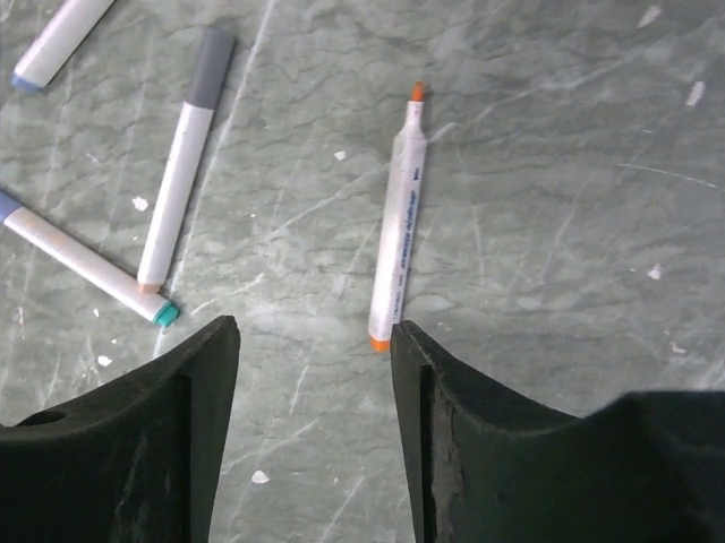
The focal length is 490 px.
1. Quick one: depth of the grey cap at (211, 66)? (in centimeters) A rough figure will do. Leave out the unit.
19
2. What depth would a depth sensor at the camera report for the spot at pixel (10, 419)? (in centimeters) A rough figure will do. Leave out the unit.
29
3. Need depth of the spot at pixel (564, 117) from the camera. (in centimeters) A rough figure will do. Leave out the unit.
19
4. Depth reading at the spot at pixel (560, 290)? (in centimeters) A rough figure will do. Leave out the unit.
21
